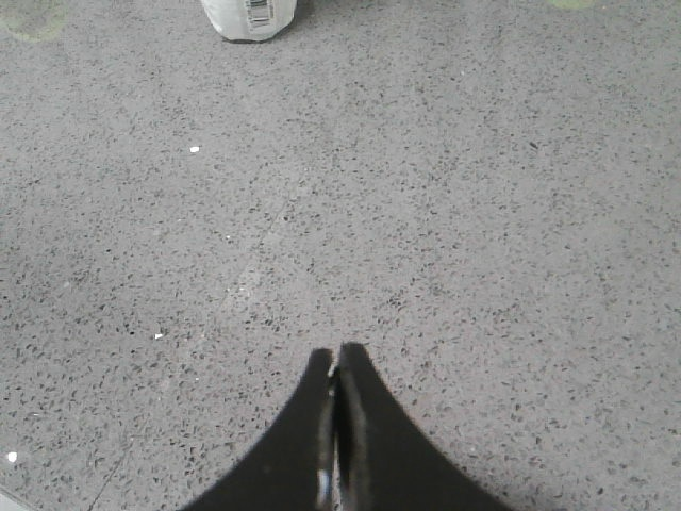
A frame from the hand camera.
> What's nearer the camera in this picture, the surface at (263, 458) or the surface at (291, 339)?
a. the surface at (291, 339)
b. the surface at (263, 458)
b
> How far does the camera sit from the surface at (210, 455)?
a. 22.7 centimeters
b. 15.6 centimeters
a
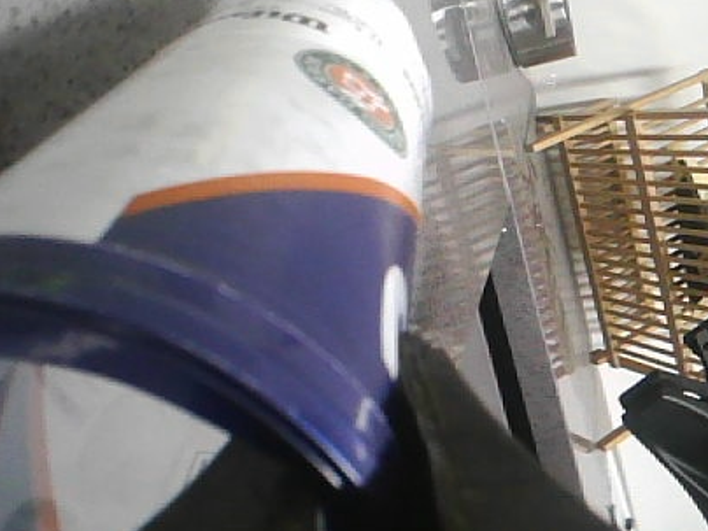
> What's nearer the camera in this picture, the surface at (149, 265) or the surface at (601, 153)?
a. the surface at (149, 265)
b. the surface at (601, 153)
a
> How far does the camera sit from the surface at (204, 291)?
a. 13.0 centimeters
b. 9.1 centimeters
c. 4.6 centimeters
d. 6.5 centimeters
b
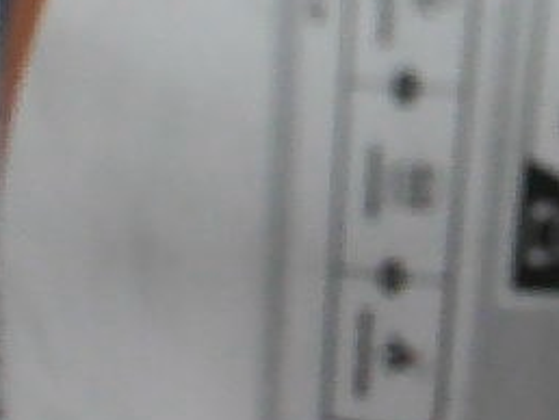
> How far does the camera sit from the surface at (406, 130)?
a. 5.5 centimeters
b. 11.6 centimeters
a
